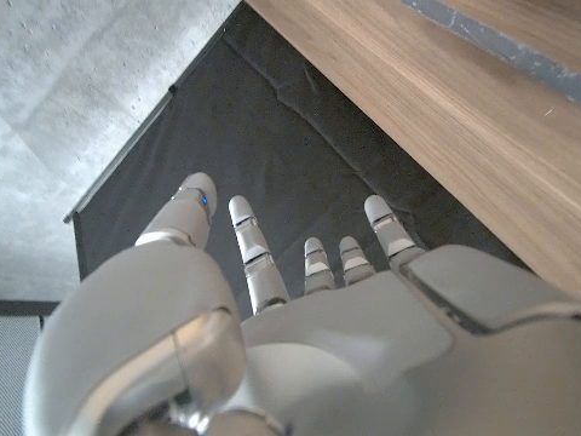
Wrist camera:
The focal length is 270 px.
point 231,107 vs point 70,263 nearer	point 231,107
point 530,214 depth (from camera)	30 cm
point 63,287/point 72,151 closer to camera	point 72,151
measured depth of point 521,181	28 cm
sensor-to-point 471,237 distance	43 cm
